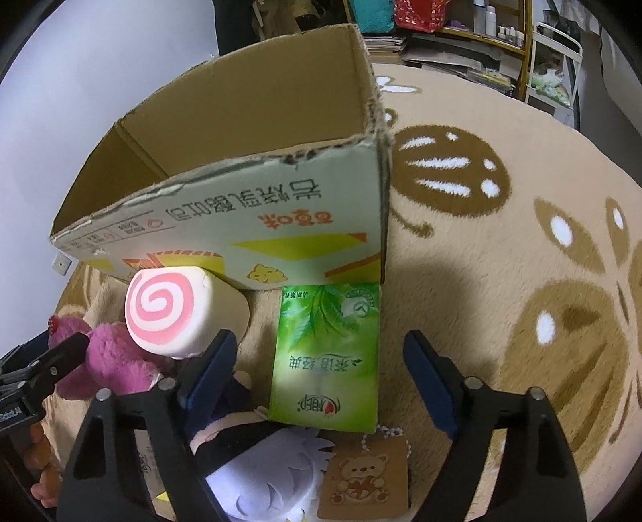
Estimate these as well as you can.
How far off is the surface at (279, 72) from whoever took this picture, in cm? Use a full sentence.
In camera coordinates, the surface at (279, 72) has a depth of 14.2 cm.
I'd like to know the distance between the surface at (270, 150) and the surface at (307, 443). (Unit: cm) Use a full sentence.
Between the surface at (270, 150) and the surface at (307, 443), the distance is 23.7 cm.
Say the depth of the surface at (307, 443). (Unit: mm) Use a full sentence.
Looking through the camera, the surface at (307, 443) is about 105 mm away.
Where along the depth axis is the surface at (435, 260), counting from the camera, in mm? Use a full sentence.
Along the camera's viewing axis, the surface at (435, 260) is 146 mm out.
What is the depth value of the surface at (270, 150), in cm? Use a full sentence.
The surface at (270, 150) is at a depth of 21.8 cm.
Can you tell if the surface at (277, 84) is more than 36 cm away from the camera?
No.
